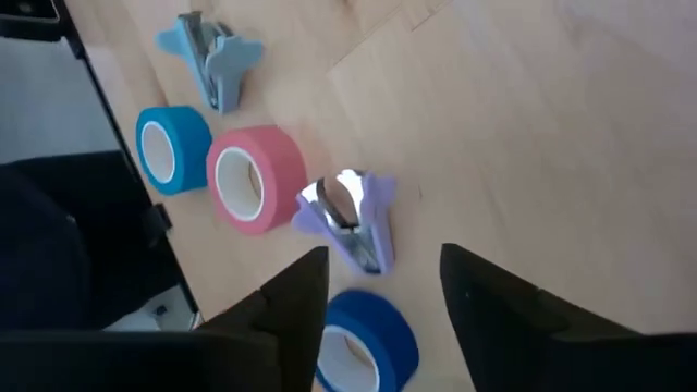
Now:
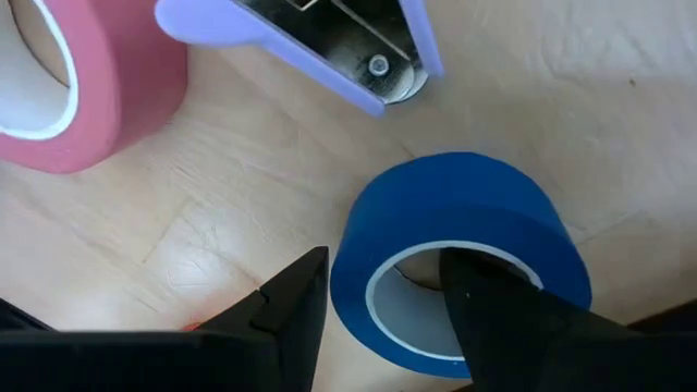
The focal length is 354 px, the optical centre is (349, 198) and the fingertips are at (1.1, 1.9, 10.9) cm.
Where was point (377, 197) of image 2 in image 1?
[348, 303]
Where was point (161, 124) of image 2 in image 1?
[286, 222]
